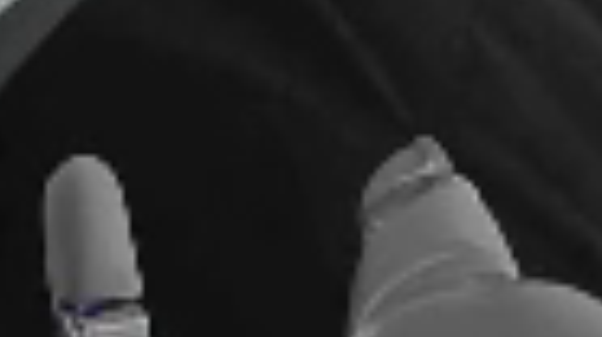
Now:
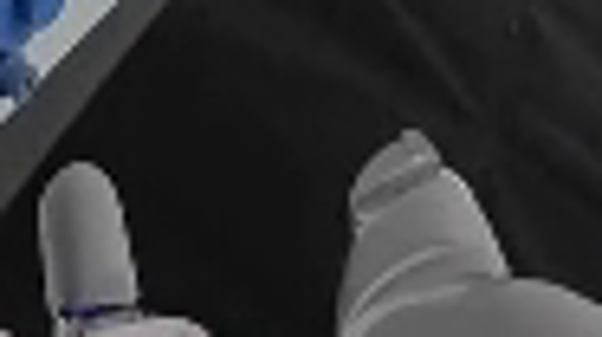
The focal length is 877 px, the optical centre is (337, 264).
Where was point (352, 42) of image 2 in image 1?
[285, 50]
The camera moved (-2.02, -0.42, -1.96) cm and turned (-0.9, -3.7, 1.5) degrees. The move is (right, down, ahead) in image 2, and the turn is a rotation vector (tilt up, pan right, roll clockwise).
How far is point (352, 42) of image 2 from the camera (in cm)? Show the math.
Same point in image 1: (285, 50)
Lens distortion: too large to triangulate
Depth by eye: about 112.8 cm
